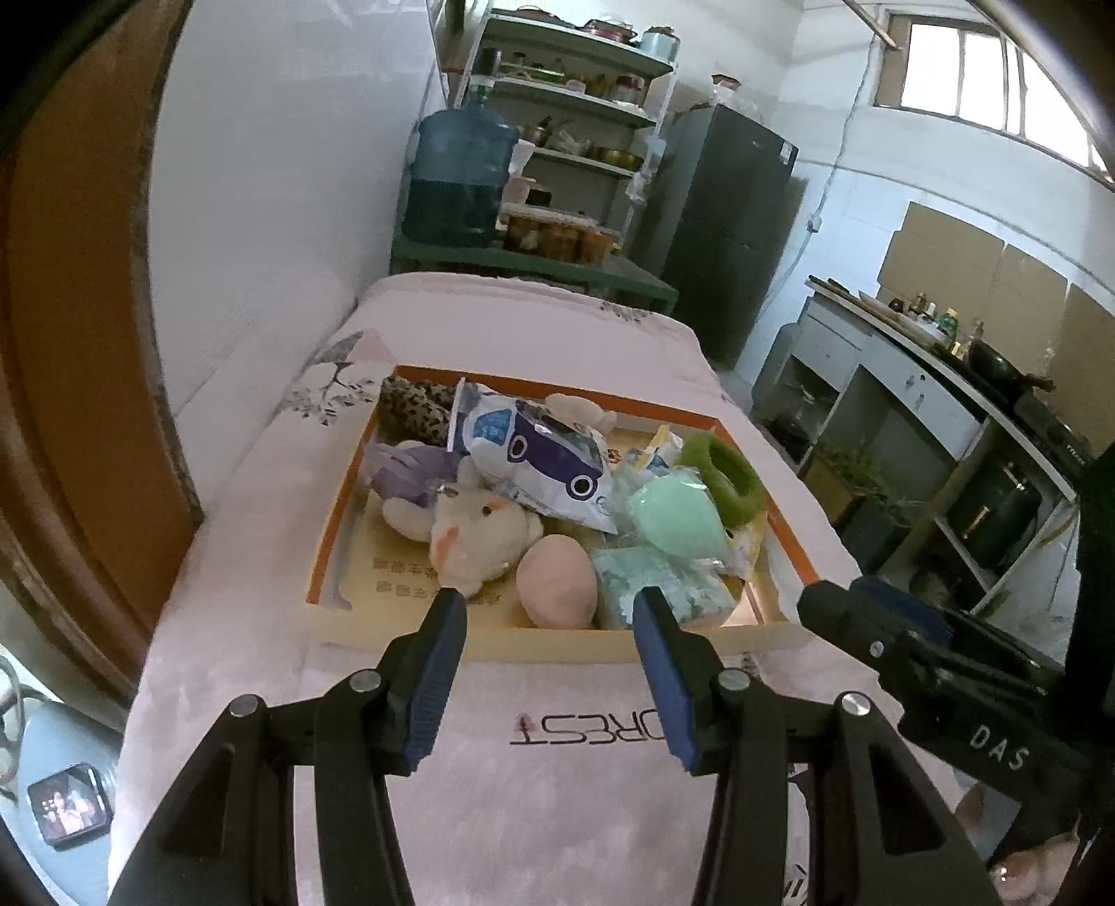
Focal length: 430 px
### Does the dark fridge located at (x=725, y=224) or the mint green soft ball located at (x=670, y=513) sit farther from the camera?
I'd go with the dark fridge.

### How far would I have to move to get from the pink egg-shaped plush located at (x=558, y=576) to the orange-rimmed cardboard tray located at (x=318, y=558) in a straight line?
approx 0.11 m

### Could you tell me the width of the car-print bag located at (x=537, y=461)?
Approximately 0.05 m.

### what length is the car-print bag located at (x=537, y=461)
Around 0.10 m long.

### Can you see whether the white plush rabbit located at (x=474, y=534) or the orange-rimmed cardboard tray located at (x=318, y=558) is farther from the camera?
I'd go with the white plush rabbit.

